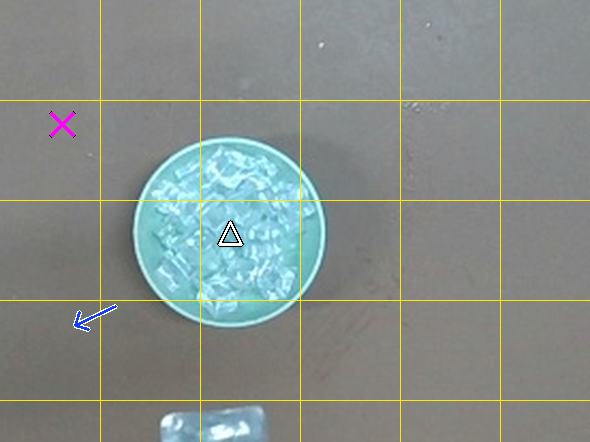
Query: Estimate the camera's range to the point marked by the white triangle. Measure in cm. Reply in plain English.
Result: The point marked by the white triangle lies at roughly 59.1 cm from the camera.
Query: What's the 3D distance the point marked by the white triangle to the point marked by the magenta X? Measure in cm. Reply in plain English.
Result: The distance separating the point marked by the white triangle and the point marked by the magenta X is roughly 15.3 cm.
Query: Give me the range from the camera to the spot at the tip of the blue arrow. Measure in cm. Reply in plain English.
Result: The spot at the tip of the blue arrow appears at a camera distance of 63.7 cm.
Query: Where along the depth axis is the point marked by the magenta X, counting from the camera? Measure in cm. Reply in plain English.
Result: The distance from the camera to the point marked by the magenta X is 61.6 cm.
